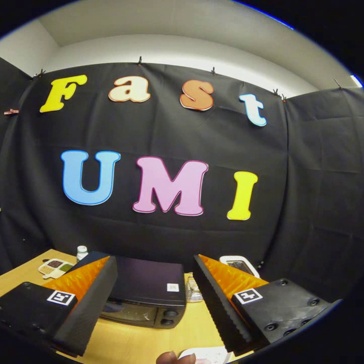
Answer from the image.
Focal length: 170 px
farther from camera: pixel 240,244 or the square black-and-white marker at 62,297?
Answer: pixel 240,244
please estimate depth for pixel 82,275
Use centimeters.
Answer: roughly 8.6cm
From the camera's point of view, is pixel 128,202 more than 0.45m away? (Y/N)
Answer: Y
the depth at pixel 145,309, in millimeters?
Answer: roughly 265mm
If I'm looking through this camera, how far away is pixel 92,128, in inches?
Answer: roughly 29.6in
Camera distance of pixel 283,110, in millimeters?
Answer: roughly 985mm
